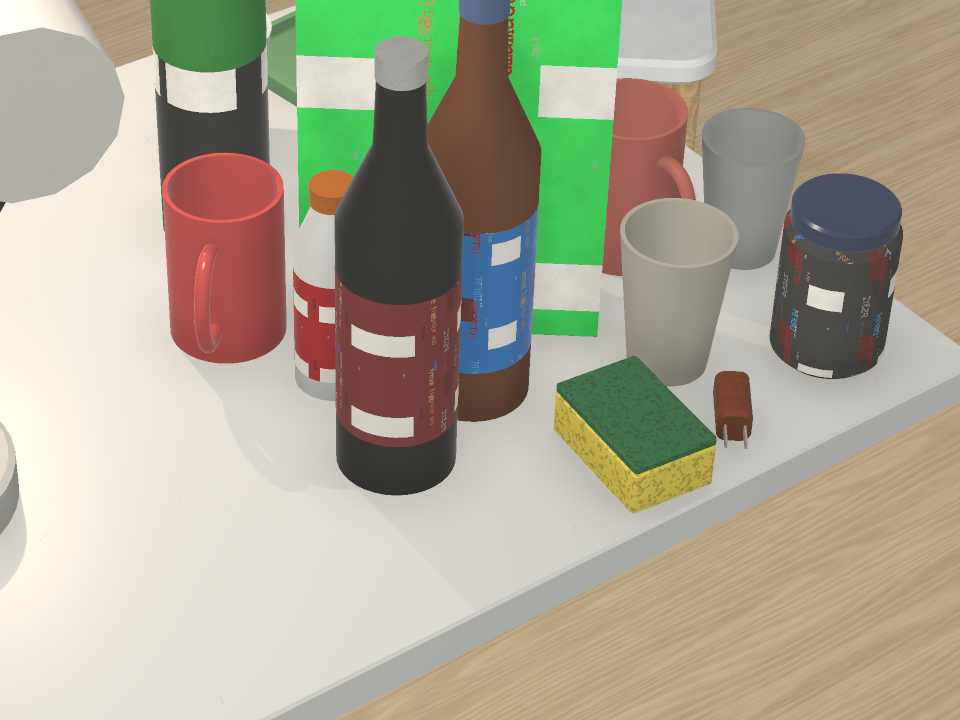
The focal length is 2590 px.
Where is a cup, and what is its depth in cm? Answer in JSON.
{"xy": [678, 292], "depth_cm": 164.1}
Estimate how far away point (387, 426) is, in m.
1.575
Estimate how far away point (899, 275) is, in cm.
329.8
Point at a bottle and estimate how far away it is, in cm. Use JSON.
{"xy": [494, 210], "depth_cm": 156.3}
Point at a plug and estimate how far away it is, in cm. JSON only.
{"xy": [732, 406], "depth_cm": 164.7}
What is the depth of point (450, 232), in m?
1.505
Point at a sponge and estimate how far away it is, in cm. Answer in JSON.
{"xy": [634, 434], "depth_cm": 160.2}
